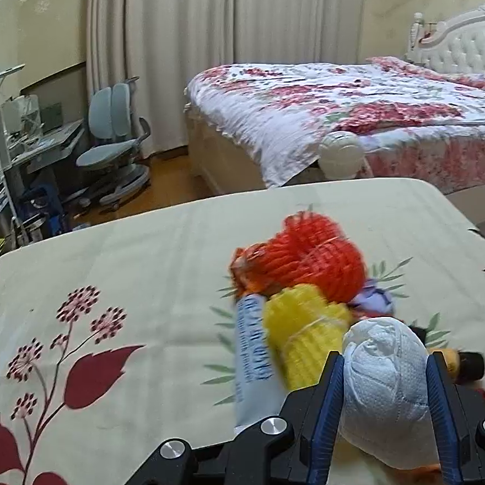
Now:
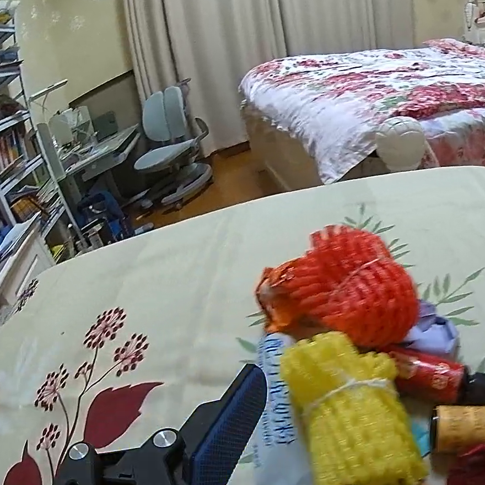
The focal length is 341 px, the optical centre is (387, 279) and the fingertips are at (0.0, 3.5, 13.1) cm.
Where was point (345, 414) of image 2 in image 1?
[320, 339]
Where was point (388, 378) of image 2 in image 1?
[346, 321]
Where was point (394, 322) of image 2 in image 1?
[349, 282]
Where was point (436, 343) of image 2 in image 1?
[377, 306]
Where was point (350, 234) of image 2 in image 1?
[316, 218]
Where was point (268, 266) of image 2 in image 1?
[239, 247]
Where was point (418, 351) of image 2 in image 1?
[364, 310]
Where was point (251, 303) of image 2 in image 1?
[221, 279]
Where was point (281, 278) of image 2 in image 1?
[254, 254]
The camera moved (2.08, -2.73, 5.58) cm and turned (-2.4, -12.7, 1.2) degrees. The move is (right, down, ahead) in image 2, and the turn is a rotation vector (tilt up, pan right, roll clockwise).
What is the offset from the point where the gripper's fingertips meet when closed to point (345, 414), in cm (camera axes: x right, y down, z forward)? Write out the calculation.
In image 1: (320, 339)
Lens distortion: small
Corrected for the turn = (320, 339) rotated by (2.4, 12.7, -1.2) degrees = (398, 324)
Disparity in y = 324 − 414 = -90 px
Pixels from centre = 324 − 279 = 45 px
Depth = (focal length × move down − pixels from centre × move ahead) / disparity = (341 × (-2.73) − 45 × 5.58) / (-90) = (-930.93 − 251.1) / (-90) = -1182.03 / (-90) = 13.1 cm
Right of the camera ≈ -1.7 cm
Down from the camera ≈ 5.5 cm
Offset = (right, down, depth) − fingertips = (-1.7, 5.5, 13.1) − (0.0, 3.5, 13.1) = (-1.7, 2.0, 0.0) cm
Between the fingers? no
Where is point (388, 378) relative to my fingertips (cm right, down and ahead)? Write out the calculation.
In image 1: (346, 321)
Lens distortion: small
Corrected for the turn = (346, 321) rotated by (2.4, 12.7, -1.2) degrees = (423, 307)
Disparity in y = 307 − 378 = -71 px
Pixels from centre = 307 − 279 = 28 px
Depth = (focal length × move down − pixels from centre × move ahead) / disparity = (341 × (-2.73) − 28 × 5.58) / (-71) = (-930.93 − 156.24) / (-71) = -1087.17 / (-71) = 15.3 cm
Right of the camera = (x − centre x) × depth / focal length = (388 − 387) × 15.3 / 341 = 0.0 cm
Down from the camera = (y − centre y) × depth / focal length = (378 − 279) × 15.3 / 341 = 4.4 cm
Offset = (right, down, depth) − fingertips = (0.0, 4.4, 15.3) − (0.0, 3.5, 13.1) = (0.0, 0.9, 2.2) cm
Between the fingers? no
